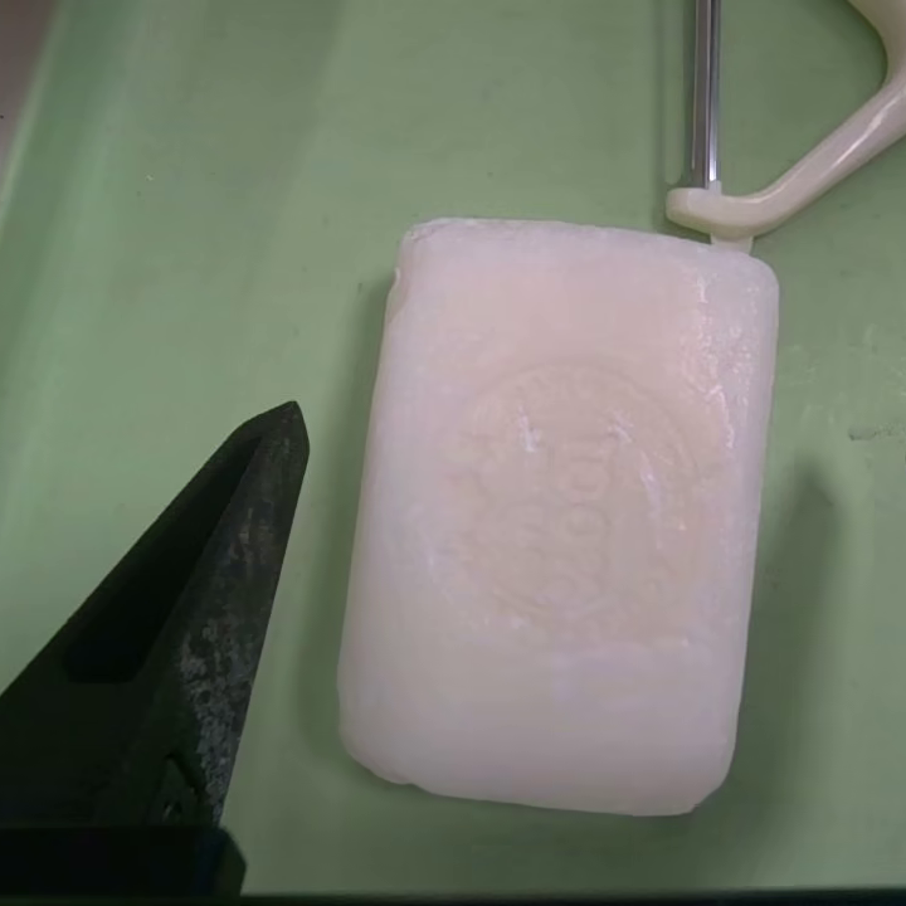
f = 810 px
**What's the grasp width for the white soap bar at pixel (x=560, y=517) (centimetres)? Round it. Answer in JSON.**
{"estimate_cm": 6}

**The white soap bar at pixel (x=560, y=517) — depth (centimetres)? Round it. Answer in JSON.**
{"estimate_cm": 12}

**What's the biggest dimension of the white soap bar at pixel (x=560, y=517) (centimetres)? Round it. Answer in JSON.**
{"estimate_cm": 8}

